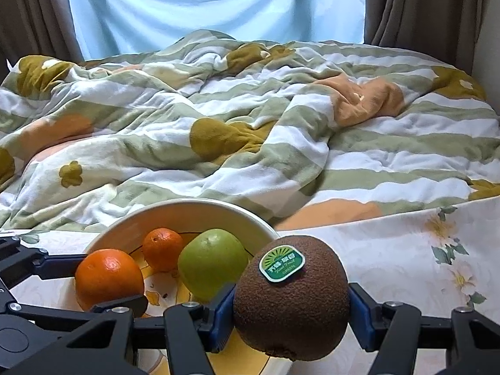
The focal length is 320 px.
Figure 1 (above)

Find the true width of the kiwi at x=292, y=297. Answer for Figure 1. 4.4 centimetres
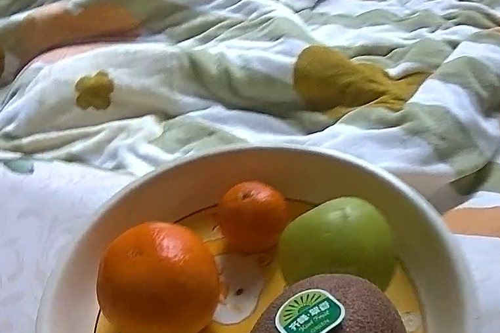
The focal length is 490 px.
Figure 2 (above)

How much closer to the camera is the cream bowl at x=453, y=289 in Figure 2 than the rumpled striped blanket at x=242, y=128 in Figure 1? 44.9 centimetres
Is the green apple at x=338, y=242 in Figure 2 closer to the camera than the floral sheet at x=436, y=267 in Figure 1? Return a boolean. true
